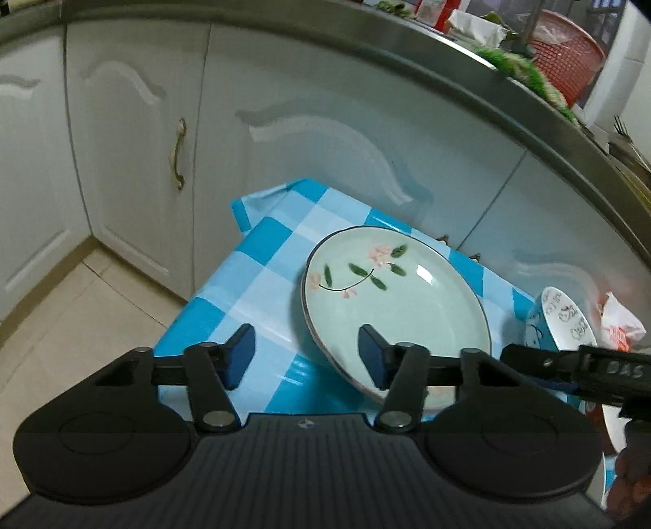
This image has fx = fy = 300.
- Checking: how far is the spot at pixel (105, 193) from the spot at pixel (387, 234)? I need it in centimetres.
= 60.1
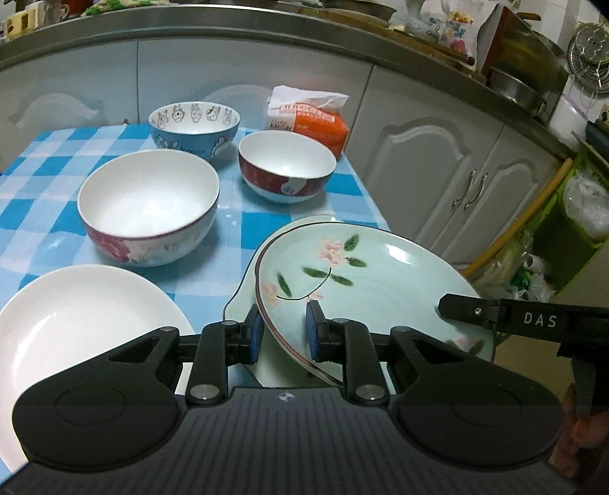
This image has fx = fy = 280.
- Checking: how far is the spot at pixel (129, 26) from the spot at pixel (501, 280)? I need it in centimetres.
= 113.4
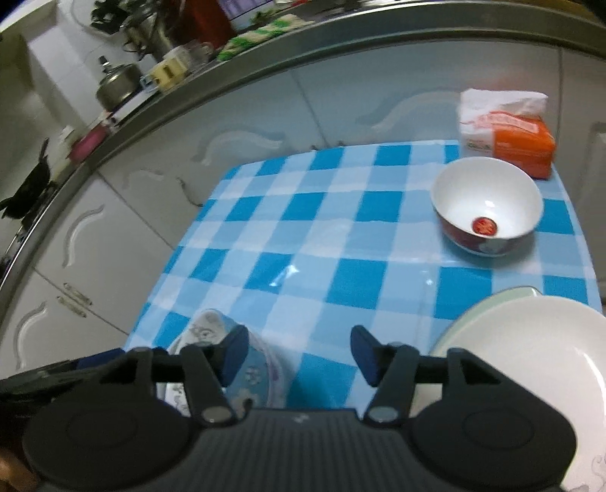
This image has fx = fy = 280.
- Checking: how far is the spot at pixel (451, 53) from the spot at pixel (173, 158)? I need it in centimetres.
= 57.4
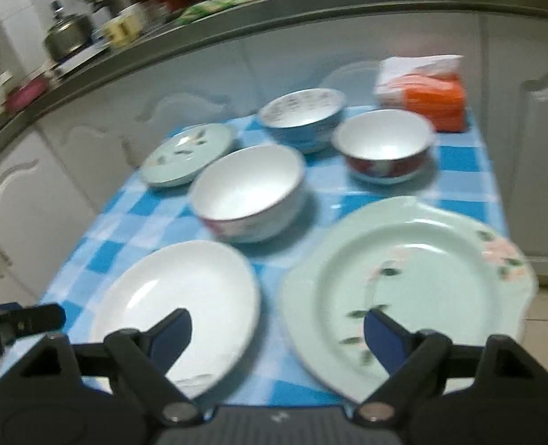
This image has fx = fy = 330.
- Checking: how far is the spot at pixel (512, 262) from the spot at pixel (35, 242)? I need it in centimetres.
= 111.1
